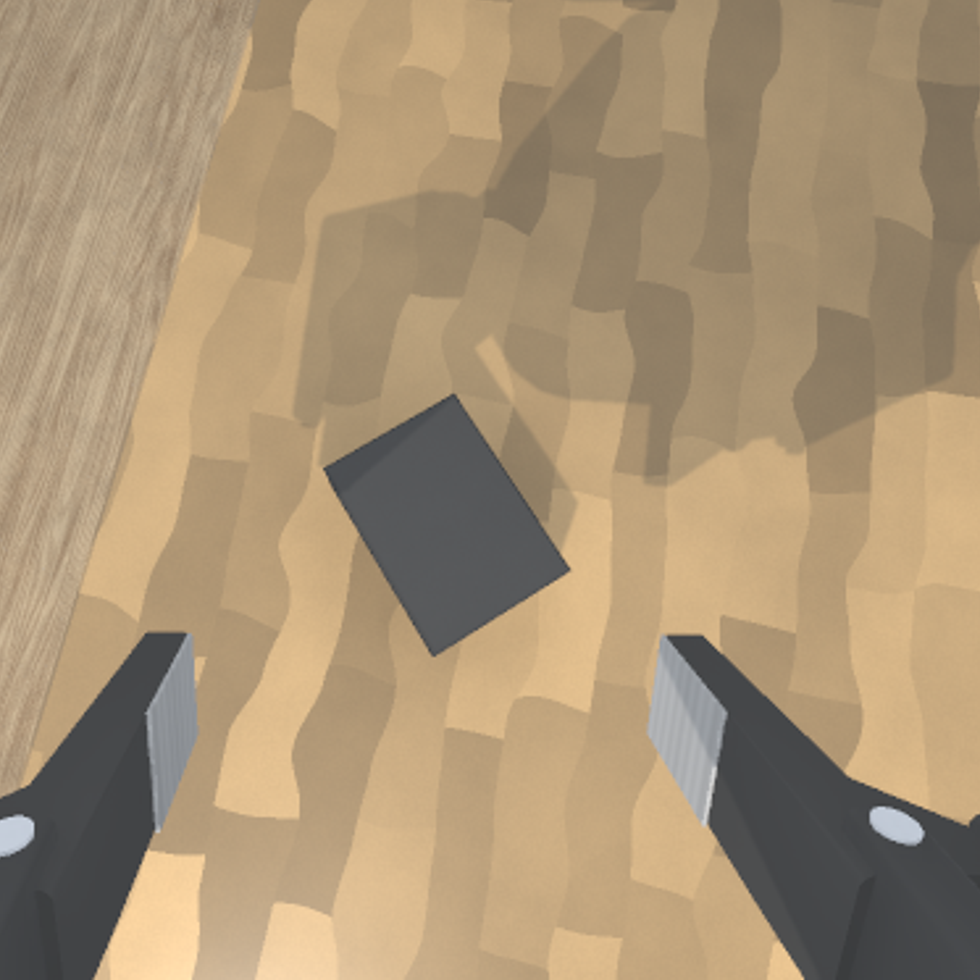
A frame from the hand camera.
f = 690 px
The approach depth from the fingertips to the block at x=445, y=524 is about 0.057 m.
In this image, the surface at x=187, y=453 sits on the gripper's left.
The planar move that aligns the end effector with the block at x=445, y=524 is 0.008 m right and 0.008 m up.
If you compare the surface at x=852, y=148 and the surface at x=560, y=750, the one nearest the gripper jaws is the surface at x=560, y=750.
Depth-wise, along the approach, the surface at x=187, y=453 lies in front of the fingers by 0.093 m.
